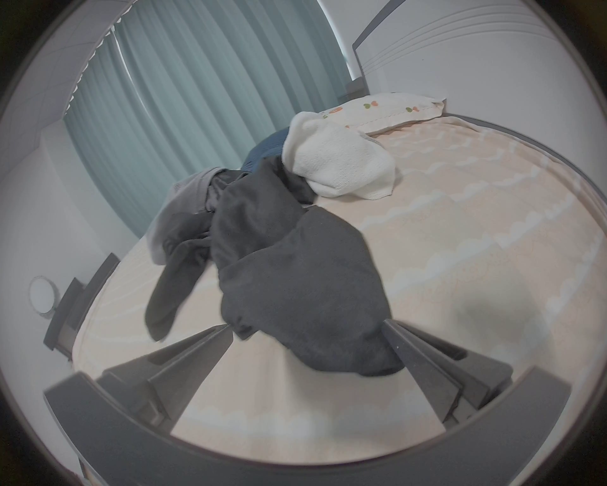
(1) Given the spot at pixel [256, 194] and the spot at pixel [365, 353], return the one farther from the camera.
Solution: the spot at pixel [256, 194]
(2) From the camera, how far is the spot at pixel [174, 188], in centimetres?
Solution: around 28.8 cm
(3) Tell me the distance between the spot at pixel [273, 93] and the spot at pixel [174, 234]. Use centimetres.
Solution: around 134.6 cm
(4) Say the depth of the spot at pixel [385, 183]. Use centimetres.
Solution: around 18.0 cm
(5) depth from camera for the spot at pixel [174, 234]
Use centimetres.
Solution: around 22.6 cm
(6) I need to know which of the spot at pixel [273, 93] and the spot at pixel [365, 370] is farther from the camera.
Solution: the spot at pixel [273, 93]
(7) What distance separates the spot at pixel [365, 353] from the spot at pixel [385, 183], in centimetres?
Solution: around 18.1 cm
